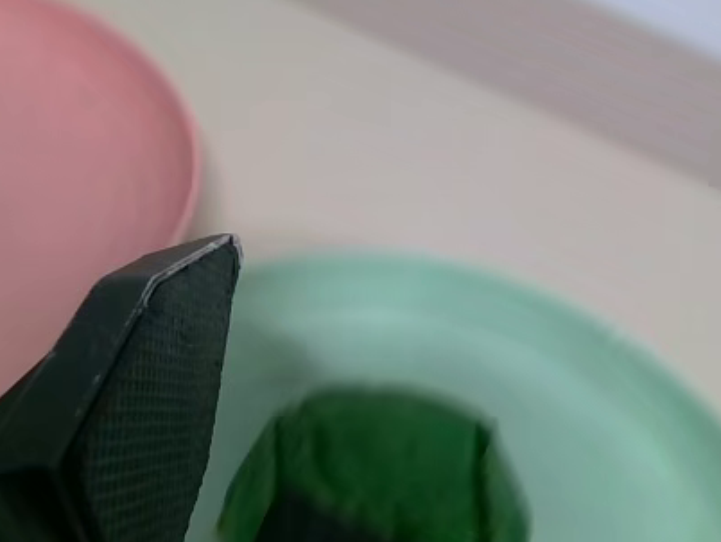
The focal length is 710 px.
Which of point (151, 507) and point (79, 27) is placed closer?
point (151, 507)

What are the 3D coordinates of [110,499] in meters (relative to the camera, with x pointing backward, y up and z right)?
(-0.066, -0.020, -0.022)

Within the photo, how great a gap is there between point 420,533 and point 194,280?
0.063 metres

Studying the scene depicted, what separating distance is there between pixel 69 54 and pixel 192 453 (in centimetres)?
21.5

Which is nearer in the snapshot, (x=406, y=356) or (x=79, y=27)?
(x=406, y=356)

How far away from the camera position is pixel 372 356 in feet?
0.670

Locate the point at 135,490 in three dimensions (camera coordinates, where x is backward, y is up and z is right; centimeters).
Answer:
(-7.0, -2.1, -2.1)

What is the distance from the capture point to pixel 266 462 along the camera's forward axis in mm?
130

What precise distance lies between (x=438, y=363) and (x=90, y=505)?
153 millimetres

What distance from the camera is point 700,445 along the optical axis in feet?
0.654

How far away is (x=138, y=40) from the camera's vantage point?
30.3 cm

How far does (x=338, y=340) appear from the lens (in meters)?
0.204

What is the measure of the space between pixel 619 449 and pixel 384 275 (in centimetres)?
8.5

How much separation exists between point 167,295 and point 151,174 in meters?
0.155

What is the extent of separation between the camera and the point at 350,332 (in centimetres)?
20.6

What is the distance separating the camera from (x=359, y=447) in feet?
0.420

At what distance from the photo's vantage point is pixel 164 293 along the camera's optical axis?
77 millimetres

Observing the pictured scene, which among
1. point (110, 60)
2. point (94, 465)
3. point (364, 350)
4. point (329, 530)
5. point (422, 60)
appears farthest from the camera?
point (422, 60)

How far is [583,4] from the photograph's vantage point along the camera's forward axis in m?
0.517

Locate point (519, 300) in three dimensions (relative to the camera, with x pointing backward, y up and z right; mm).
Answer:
(-222, -9, 50)

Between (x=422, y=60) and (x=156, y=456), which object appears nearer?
(x=156, y=456)

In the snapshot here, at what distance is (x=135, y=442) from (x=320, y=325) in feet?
0.438

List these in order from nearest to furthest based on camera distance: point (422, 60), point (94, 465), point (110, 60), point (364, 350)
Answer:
point (94, 465) < point (364, 350) < point (110, 60) < point (422, 60)
